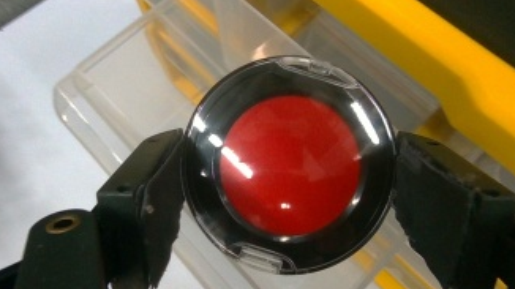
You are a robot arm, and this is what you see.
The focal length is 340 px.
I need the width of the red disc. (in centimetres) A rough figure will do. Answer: Approximately 3cm.
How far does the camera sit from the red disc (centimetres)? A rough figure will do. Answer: Depth: 8cm.
